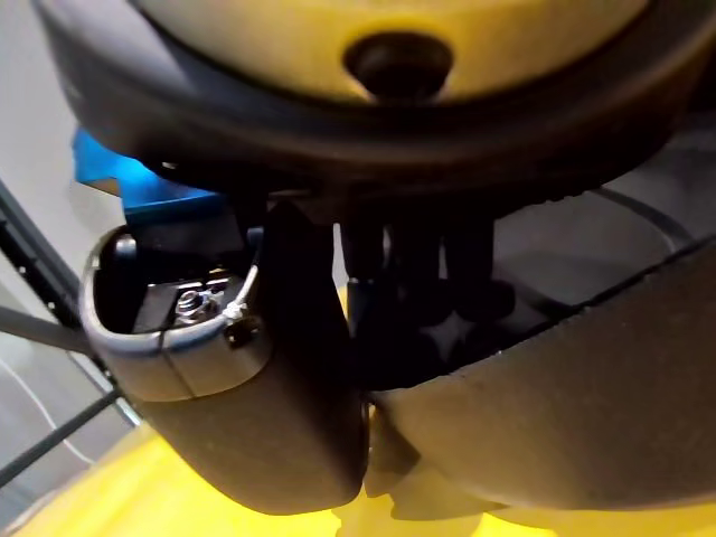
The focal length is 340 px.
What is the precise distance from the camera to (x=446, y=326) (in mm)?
79

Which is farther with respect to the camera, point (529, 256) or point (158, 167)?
point (529, 256)

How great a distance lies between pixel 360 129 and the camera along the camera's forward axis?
0.162ft

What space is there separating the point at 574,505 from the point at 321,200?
6.6 centimetres

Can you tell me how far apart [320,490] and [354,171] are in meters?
0.065

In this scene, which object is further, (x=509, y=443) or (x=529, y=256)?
(x=529, y=256)

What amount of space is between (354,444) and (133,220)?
0.195ft

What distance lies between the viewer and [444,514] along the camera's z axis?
0.275 feet

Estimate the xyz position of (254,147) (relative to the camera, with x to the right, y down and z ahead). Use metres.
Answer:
(-0.017, -0.019, 0.051)

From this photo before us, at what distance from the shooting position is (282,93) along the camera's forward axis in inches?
1.97

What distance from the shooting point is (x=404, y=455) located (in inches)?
3.38

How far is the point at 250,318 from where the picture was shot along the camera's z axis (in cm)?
5.1

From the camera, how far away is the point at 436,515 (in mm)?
84

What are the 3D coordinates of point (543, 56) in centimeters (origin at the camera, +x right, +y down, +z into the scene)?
(2.4, -3.0, 4.6)

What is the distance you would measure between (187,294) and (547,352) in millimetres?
56

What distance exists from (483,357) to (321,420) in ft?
0.105

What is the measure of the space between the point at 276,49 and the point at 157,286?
44 millimetres

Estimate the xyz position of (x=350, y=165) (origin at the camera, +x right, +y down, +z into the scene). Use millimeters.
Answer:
(-2, -16, 51)

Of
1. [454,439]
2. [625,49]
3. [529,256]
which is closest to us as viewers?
[625,49]

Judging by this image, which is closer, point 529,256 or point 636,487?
point 636,487

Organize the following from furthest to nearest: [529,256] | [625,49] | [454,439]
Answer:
[529,256]
[454,439]
[625,49]

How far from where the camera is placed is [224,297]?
0.054 metres

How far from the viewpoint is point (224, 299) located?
5.4 centimetres
